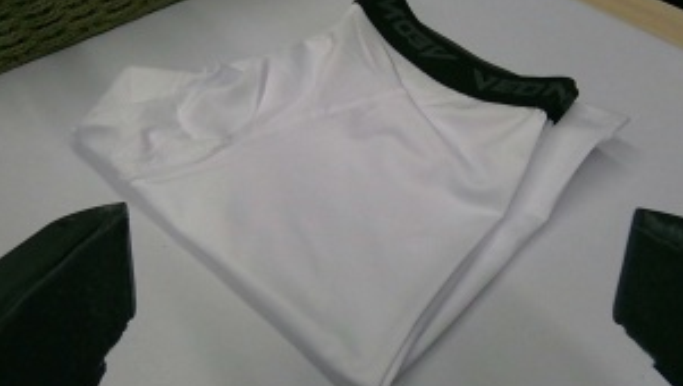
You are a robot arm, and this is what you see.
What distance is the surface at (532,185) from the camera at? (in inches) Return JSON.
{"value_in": 10.2}
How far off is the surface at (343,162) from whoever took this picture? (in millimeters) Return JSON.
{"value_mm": 274}
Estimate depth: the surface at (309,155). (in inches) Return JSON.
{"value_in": 10.9}
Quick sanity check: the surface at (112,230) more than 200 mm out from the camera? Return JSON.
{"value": false}
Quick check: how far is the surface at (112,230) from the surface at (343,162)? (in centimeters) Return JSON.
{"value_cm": 20.7}
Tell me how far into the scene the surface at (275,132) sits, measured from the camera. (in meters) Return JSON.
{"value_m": 0.285}
